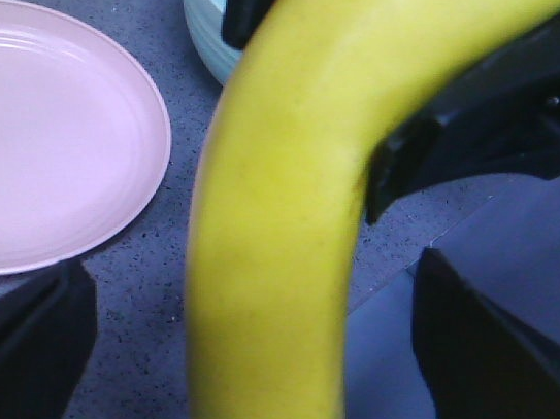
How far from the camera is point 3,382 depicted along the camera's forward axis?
0.074 m

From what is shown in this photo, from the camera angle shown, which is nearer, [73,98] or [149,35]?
[73,98]

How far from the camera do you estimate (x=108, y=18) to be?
0.397 m

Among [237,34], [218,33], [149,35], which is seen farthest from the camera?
[149,35]

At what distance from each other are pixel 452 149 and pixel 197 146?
0.282 m

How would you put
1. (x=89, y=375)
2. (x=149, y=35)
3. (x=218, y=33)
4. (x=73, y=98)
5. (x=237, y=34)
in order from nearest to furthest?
(x=237, y=34) < (x=89, y=375) < (x=218, y=33) < (x=73, y=98) < (x=149, y=35)

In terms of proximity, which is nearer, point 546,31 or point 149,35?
point 546,31

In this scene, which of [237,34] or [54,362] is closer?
[54,362]

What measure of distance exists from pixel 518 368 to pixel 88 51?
352 millimetres

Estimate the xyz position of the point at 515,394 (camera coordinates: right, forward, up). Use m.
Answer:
(0.035, 0.079, -0.028)

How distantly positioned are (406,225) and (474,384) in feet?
1.040

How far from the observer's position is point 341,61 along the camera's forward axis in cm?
9.0

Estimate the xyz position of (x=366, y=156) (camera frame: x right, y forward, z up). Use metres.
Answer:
(0.017, 0.097, 0.010)

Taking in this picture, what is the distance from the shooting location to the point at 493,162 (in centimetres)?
12.1

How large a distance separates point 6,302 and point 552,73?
0.103m

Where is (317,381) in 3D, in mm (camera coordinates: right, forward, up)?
(7, 99, -33)

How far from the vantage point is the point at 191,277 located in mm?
99

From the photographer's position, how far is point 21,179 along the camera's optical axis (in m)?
0.301

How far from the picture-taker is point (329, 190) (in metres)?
0.094

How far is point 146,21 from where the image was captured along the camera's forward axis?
0.411 metres

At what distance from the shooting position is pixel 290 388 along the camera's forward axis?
0.321ft

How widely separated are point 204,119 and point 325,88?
30.0 centimetres

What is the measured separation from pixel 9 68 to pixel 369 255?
0.280m
